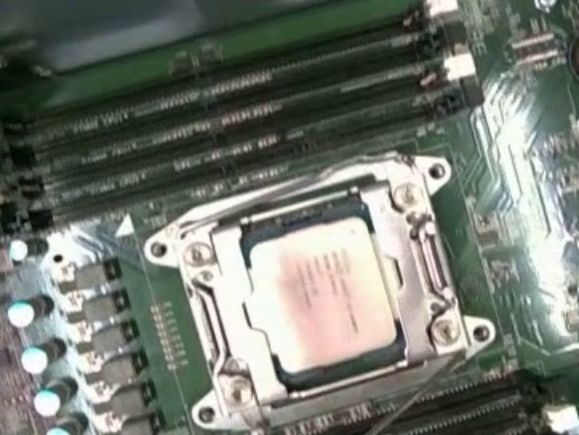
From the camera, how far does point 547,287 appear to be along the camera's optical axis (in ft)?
0.687

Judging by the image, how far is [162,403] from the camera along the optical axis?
0.212 meters

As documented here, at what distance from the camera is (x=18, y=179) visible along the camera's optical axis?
0.205 metres

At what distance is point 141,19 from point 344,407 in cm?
13.8

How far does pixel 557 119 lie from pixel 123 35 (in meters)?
0.145

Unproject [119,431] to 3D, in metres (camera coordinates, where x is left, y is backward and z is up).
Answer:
(0.055, -0.211, -0.069)

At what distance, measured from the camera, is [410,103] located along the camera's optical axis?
0.683ft

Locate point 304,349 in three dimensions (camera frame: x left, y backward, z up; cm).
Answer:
(-0.5, -20.3, -4.2)

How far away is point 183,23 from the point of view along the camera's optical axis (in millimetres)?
203

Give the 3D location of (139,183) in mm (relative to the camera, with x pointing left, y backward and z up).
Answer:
(48, -211, 11)

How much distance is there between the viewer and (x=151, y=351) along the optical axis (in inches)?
8.35

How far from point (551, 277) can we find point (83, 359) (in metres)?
0.158

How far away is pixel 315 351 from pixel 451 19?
0.113 metres

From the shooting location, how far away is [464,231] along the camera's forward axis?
210 mm

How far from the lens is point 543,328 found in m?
0.209

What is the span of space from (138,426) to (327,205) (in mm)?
92

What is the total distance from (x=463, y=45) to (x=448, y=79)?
1.2 cm

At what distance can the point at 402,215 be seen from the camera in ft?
0.670
